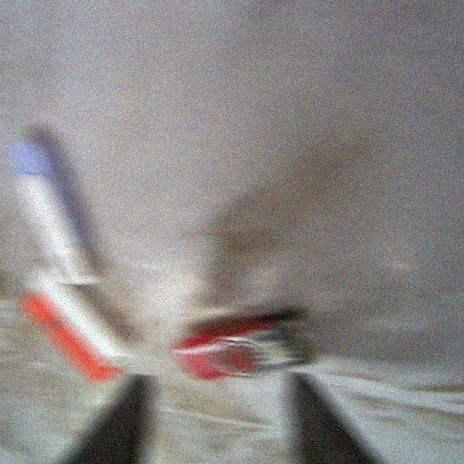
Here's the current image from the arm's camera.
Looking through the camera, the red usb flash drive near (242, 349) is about 100 mm away.
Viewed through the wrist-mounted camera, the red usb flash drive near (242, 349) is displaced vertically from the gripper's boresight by 8 mm up.
